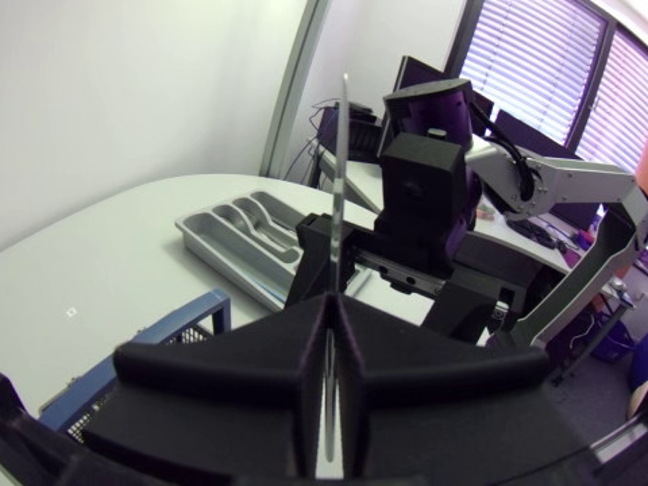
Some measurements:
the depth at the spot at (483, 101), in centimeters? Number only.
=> 130.8
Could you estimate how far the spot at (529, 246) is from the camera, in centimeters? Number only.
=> 122.8
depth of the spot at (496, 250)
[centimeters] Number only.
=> 217.0
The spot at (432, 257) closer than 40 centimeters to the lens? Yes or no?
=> Yes.
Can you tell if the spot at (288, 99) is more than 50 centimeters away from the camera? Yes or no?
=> Yes.
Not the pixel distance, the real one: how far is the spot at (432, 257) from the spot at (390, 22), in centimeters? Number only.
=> 219.4
